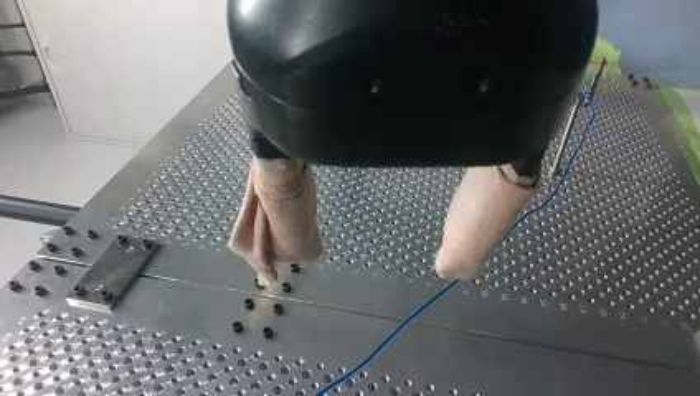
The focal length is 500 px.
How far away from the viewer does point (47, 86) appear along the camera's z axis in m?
2.132

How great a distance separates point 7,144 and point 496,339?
85.66 inches

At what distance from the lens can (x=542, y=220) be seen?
0.641m

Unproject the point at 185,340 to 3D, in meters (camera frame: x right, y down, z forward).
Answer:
(-0.162, 0.122, 0.481)

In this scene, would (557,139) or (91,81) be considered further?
(91,81)

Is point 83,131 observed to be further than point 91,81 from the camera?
Yes

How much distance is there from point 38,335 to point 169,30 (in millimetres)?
1372

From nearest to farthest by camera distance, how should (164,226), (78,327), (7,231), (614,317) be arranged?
(78,327) → (614,317) → (164,226) → (7,231)

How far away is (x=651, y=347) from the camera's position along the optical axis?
49.6 centimetres

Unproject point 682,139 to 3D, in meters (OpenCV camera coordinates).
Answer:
(0.530, -0.120, 0.815)

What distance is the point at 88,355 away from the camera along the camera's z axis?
46.4 cm

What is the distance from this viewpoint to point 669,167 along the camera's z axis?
748 mm

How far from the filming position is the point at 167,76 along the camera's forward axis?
173.6 cm

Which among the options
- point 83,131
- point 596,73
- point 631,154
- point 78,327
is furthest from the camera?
point 83,131

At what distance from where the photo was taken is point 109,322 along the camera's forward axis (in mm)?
495

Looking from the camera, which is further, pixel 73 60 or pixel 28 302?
pixel 73 60

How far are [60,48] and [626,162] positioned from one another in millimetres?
1811

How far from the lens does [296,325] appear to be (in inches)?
19.71

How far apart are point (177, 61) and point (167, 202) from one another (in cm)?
120.4

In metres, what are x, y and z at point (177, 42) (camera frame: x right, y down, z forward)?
(-0.580, -0.559, 1.639)

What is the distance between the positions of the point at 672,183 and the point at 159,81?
5.234ft

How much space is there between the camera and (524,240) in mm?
612

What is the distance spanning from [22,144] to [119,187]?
169.1 centimetres
